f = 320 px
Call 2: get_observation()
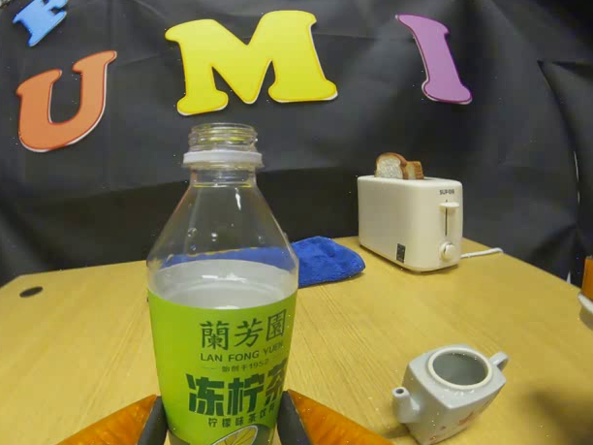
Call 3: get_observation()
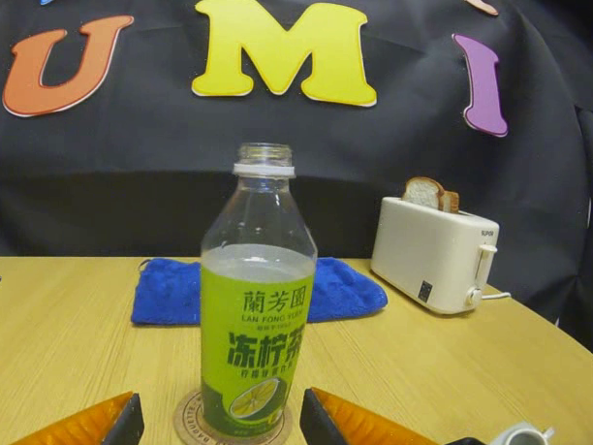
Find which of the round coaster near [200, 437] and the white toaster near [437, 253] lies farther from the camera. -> The farther one is the white toaster.
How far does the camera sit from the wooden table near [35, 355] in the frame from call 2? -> Close to 0.220 m.
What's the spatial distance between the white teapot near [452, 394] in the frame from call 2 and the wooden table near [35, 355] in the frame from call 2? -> Looks like 0.393 m.
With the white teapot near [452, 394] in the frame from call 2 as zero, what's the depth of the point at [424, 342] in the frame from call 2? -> The point at [424, 342] in the frame from call 2 is 0.142 m farther back.
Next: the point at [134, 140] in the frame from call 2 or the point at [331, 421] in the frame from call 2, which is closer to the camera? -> The closer one is the point at [331, 421] in the frame from call 2.
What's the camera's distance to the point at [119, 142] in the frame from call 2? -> 0.553 m or so.
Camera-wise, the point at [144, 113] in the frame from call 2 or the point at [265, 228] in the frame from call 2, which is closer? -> That would be the point at [265, 228] in the frame from call 2.
